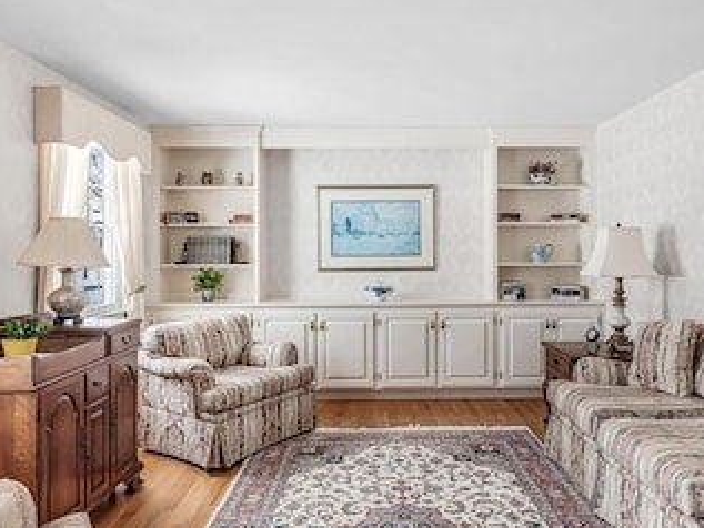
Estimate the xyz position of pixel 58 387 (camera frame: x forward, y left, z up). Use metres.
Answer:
(2.91, 1.26, -0.53)

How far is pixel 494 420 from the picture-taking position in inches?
193

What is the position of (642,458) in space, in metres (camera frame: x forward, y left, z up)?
(2.67, -1.21, -0.80)

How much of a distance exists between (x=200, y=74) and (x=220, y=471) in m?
2.40

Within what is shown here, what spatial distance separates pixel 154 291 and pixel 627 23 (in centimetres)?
433

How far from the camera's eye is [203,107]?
4.94 m

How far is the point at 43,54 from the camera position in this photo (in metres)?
3.68

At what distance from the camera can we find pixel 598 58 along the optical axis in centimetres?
368

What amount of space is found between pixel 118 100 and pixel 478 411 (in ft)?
11.8

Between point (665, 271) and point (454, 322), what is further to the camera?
point (454, 322)

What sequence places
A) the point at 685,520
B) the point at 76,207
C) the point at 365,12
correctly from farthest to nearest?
the point at 76,207
the point at 365,12
the point at 685,520

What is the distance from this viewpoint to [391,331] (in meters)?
5.56

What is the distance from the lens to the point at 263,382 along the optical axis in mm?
4305

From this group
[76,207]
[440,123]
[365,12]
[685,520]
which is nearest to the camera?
[685,520]

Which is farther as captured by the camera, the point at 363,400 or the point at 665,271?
the point at 363,400

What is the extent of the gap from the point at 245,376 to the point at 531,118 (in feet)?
10.1

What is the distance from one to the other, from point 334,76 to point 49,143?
1.70 metres

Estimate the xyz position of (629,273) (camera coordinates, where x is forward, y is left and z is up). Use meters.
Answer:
(4.21, -1.83, -0.06)

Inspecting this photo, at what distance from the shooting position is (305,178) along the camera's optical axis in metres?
6.01

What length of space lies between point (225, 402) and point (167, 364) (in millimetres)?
437

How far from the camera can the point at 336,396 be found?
5.72m

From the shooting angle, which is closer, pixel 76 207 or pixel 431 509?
pixel 431 509

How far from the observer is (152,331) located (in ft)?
14.4
